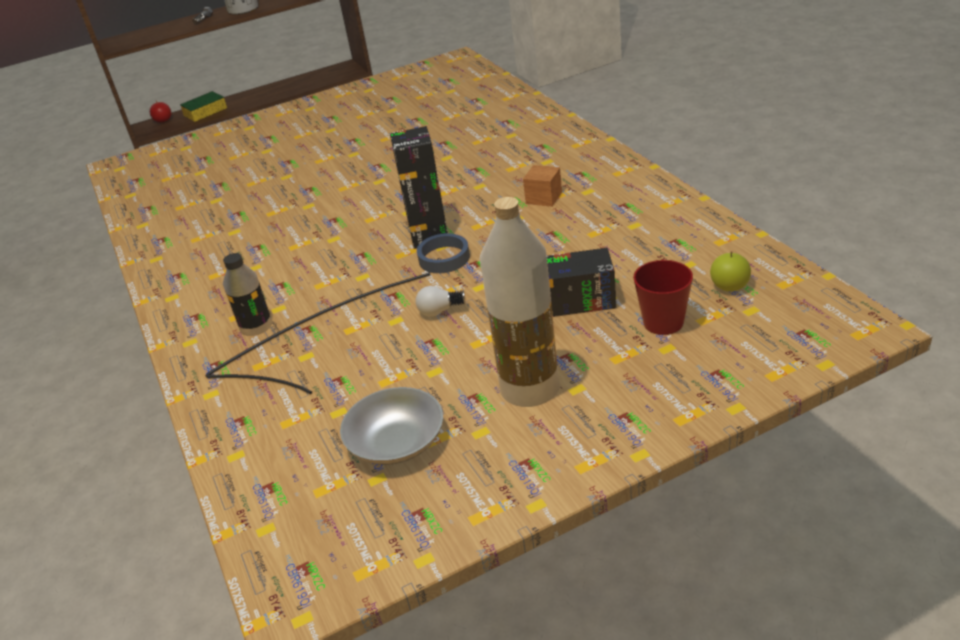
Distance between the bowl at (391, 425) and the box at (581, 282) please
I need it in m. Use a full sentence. The bowl at (391, 425) and the box at (581, 282) sit about 0.4 metres from each other.
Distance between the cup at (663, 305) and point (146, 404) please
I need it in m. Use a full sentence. The cup at (663, 305) and point (146, 404) sit about 1.7 metres from each other.
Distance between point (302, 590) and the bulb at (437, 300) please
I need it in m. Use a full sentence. Point (302, 590) and the bulb at (437, 300) sit about 0.5 metres from each other.
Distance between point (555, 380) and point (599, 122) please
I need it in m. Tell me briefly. Point (555, 380) and point (599, 122) sit about 2.4 metres from each other.
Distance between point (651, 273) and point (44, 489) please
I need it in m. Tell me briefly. Point (651, 273) and point (44, 489) sit about 1.7 metres from each other.
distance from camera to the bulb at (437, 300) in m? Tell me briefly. The bulb at (437, 300) sits 1.5 metres from the camera.
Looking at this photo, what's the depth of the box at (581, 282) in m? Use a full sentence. The camera is separated from the box at (581, 282) by 1.4 metres.
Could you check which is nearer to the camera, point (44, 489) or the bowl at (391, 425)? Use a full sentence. Between point (44, 489) and the bowl at (391, 425), the one that comes first in depth is the bowl at (391, 425).
